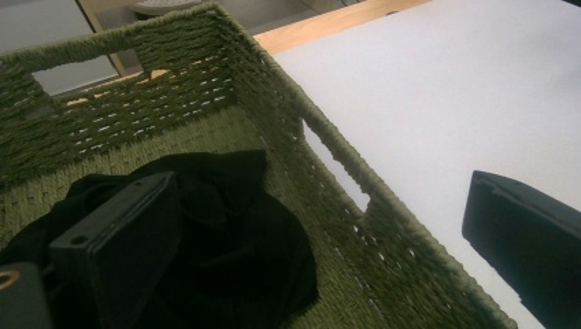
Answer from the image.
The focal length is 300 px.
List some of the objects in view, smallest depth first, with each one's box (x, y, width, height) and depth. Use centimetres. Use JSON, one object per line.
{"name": "black cloth", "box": [0, 151, 318, 178], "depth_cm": 19.7}
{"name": "green woven basket", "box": [0, 4, 517, 325], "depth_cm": 32.4}

